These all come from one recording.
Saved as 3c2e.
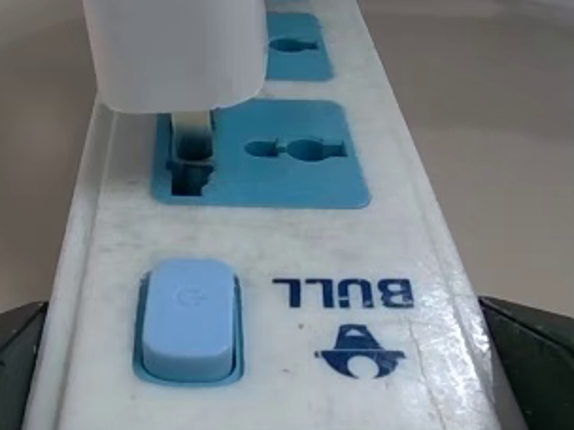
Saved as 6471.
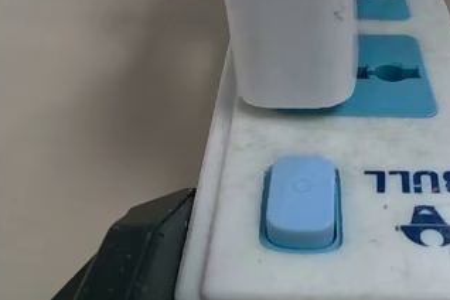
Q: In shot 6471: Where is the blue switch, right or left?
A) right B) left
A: A
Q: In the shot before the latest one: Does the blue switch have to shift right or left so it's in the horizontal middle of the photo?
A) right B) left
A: A
